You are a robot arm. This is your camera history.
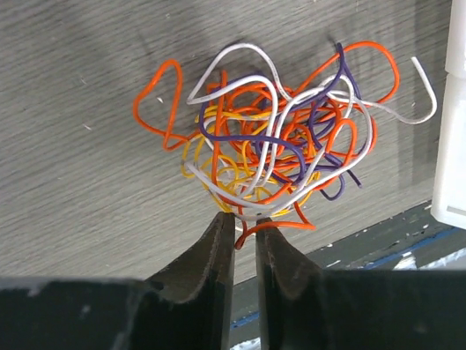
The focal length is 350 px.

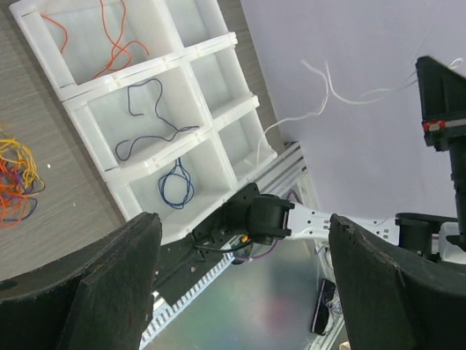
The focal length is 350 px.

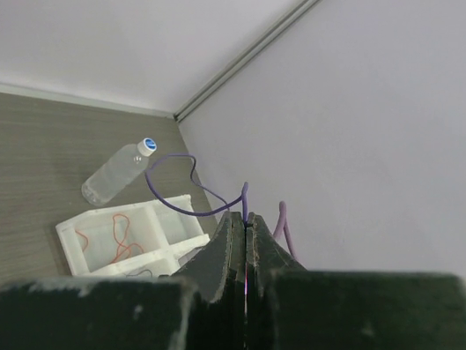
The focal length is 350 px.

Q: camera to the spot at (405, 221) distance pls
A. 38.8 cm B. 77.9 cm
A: B
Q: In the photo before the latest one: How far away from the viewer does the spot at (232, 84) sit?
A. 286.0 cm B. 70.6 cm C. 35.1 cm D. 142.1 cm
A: B
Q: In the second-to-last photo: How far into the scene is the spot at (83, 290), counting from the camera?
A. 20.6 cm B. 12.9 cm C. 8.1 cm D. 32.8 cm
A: C
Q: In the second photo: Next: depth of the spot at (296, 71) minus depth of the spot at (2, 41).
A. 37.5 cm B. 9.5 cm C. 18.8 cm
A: A
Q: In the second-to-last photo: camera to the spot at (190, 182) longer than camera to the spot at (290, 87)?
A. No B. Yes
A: A
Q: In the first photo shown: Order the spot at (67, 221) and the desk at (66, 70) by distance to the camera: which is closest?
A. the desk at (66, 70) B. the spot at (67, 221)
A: A
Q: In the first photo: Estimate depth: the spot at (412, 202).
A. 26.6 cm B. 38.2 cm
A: A
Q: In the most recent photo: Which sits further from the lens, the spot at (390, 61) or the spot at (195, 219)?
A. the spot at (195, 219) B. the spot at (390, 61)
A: A
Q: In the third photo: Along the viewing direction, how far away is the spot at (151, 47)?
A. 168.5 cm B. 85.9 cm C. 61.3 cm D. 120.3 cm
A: B
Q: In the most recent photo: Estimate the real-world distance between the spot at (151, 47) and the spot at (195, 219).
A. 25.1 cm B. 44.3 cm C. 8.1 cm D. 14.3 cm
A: B
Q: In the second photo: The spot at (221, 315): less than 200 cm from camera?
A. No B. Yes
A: B
